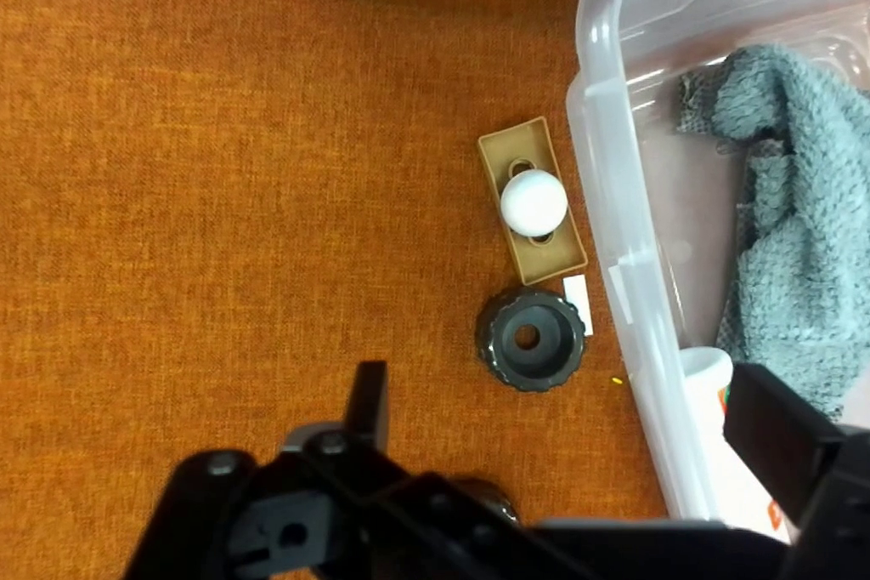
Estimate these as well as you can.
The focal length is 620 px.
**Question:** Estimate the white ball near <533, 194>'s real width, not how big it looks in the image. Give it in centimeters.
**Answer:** 3.6 centimeters.

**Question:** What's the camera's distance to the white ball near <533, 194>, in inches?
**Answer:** 13.3 inches.

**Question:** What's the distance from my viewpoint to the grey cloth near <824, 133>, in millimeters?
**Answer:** 311 millimeters.

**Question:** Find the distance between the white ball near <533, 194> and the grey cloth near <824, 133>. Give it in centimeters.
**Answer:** 14.6 centimeters.

